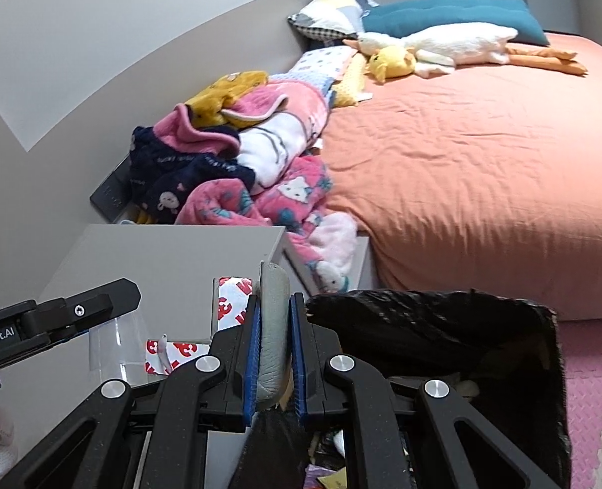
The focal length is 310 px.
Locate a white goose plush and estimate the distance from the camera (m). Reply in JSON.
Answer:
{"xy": [456, 44], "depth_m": 0.966}

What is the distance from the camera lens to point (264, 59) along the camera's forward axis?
1.15 meters

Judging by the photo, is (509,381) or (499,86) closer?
(509,381)

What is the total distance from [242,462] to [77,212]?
0.58m

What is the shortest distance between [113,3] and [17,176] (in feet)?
1.67

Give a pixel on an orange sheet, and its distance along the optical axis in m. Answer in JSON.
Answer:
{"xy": [501, 171], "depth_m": 0.639}

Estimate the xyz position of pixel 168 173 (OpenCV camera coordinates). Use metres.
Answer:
(-0.258, -0.138, 0.549)

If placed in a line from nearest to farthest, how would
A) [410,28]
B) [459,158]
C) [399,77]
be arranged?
1. [459,158]
2. [399,77]
3. [410,28]

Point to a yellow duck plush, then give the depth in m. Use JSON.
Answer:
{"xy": [393, 62], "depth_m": 1.045}

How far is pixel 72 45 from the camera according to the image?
0.43m

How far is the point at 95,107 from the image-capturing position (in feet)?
1.74

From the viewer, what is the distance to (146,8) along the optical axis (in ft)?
1.93

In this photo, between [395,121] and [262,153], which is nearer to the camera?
[262,153]

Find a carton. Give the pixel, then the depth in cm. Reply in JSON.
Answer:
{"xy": [274, 332], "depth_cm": 10.4}

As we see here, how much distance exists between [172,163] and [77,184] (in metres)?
0.23

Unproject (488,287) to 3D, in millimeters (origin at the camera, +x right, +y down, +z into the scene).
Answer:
(471, 112, 664)

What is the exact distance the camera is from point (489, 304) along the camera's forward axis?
28.8cm

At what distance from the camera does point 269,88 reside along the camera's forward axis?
0.77 meters

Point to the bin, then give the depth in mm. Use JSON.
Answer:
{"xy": [525, 332], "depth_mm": 265}

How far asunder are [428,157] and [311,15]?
1161 millimetres

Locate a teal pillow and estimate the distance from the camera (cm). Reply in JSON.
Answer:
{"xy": [451, 11], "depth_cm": 110.3}

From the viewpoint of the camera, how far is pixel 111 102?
22.24 inches

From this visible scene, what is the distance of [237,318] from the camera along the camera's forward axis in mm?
123
